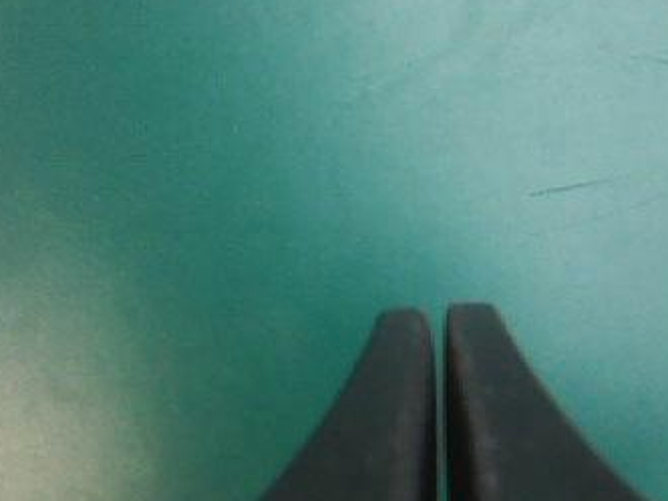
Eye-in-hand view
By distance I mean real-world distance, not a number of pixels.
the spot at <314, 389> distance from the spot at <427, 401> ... 11.0 cm
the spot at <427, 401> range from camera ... 9.7 cm
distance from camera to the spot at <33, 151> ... 21.0 cm
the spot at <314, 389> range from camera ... 20.5 cm
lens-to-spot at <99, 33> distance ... 20.9 cm
